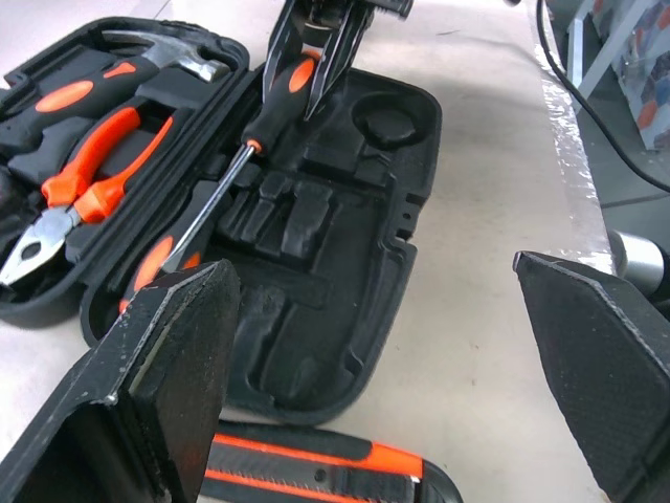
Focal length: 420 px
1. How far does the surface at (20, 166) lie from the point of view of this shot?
around 23.6 centimeters
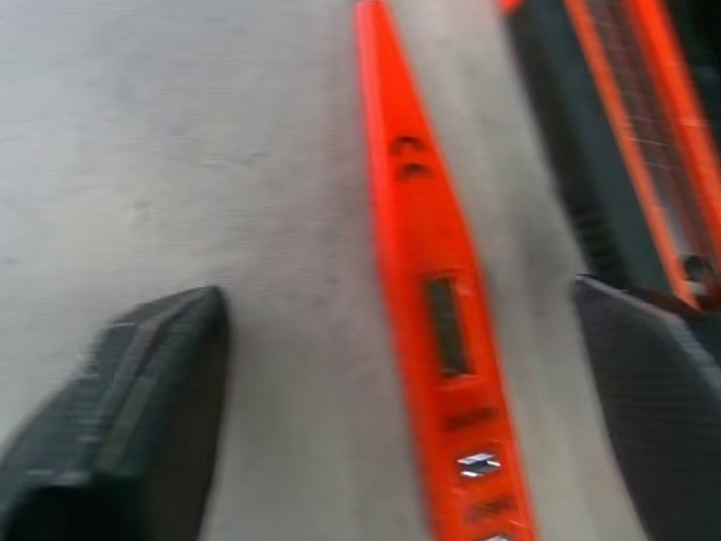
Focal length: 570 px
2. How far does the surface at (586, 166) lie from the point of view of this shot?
around 10.4 centimeters
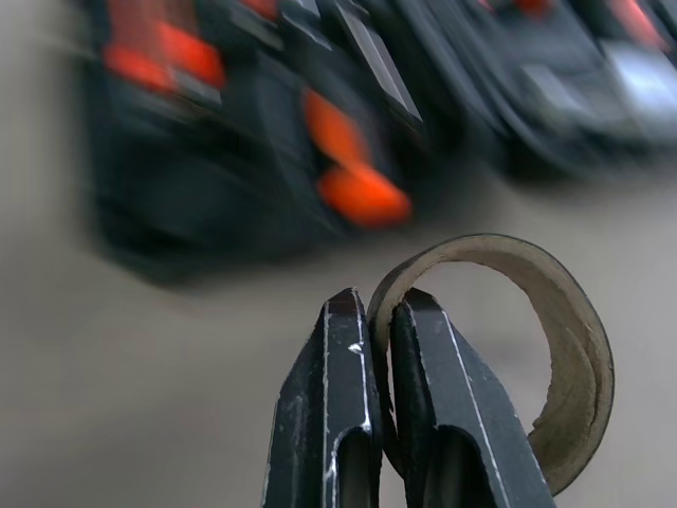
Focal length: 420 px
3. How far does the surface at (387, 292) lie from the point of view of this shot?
around 8.4 centimeters
